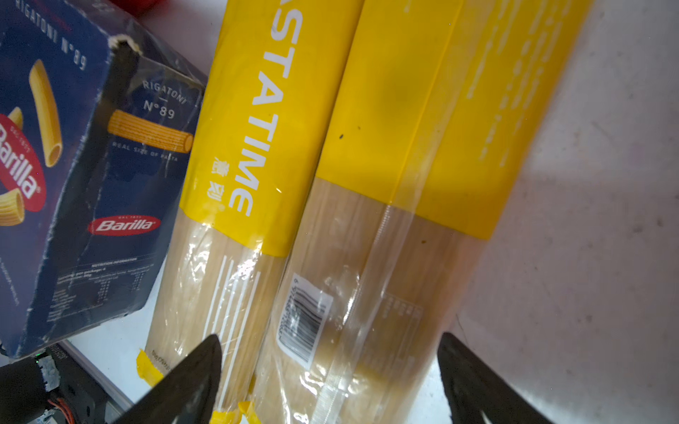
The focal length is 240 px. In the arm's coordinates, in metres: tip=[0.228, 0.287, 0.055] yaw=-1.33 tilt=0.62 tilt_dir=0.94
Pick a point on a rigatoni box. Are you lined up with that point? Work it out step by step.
Rigatoni box: at (56, 92)
Going straight down, the gripper lands at: (340, 325)
Gap right in the picture ≈ -0.143 m
Gap up in the picture ≈ 0.110 m
Picture right, in the arm's axes = (cos(yaw), sin(yaw)) = (cos(-1.33), sin(-1.33)) = (0.238, -0.971)
Picture up, in the arm's axes = (-sin(yaw), cos(yaw)) = (0.971, 0.238)
Move = gap right × picture right + gap up × picture up = -0.143 × (0.238, -0.971) + 0.110 × (0.971, 0.238) = (0.073, 0.165) m
Target = tip + move = (0.228, 0.287) + (0.073, 0.165) = (0.301, 0.452) m
Distance to move = √(0.073² + 0.165²) = 0.180 m
Lined up (within 0.02 m)? 0.180 ≥ 0.02, so no
